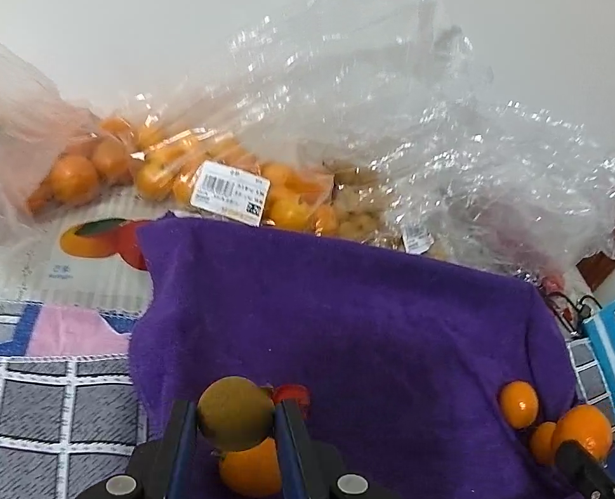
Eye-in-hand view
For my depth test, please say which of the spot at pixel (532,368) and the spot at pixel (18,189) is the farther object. the spot at pixel (532,368)
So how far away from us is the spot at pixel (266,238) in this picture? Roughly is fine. 25 centimeters
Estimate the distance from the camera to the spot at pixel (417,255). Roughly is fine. 30 centimeters
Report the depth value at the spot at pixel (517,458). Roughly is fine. 23 centimeters
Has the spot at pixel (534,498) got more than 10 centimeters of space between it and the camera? yes
